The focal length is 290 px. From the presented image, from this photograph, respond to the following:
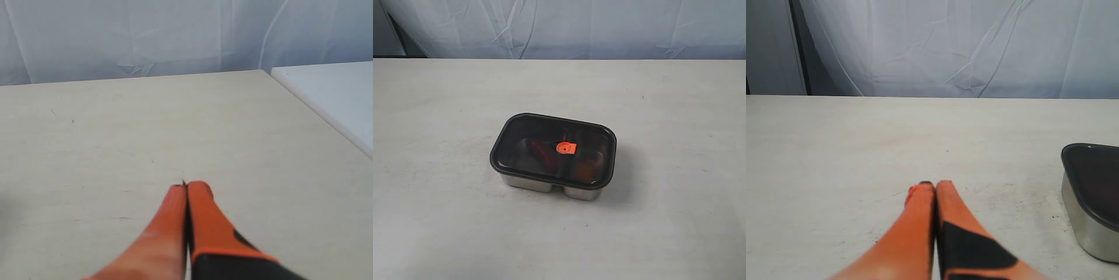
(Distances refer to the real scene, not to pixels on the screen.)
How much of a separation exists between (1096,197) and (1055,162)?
168 millimetres

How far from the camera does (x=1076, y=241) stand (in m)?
0.345

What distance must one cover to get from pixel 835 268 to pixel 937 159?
0.228 meters

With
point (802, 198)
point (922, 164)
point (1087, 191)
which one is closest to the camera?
point (1087, 191)

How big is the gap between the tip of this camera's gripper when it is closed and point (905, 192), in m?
0.296

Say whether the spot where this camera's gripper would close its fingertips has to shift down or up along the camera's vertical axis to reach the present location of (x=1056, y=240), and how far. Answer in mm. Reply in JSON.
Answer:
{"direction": "down", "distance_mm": 103}

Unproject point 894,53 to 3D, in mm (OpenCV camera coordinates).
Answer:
(-92, -180, 709)

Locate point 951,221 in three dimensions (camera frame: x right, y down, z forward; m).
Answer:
(0.006, 0.028, 0.084)

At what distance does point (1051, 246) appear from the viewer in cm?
33.6

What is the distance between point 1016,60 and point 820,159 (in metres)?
0.526

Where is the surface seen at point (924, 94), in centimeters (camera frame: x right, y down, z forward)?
(-1.8, -8.8, 76.6)

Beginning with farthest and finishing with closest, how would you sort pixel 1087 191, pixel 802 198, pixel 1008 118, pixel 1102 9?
pixel 1102 9 > pixel 1008 118 > pixel 802 198 > pixel 1087 191

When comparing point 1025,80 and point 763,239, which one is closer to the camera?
point 763,239

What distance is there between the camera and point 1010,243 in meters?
0.339

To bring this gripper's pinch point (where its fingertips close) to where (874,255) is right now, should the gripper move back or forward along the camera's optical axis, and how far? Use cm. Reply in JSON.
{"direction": "back", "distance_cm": 5.2}

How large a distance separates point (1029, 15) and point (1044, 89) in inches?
8.04

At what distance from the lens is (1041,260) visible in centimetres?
32.1

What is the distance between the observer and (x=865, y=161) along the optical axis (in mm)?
467

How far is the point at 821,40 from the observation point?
2.403 ft

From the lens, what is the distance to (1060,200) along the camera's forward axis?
1.331ft

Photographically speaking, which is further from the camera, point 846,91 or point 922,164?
point 846,91

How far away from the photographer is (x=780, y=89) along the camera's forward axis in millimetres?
809

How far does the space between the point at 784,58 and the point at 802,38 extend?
0.076 meters

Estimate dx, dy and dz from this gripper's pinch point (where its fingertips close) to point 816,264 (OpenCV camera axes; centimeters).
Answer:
(-12.3, 11.4, 18.7)

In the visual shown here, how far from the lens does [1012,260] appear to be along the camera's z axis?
0.215 feet

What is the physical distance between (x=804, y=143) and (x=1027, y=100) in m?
0.510

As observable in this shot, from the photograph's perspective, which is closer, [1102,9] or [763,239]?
[763,239]
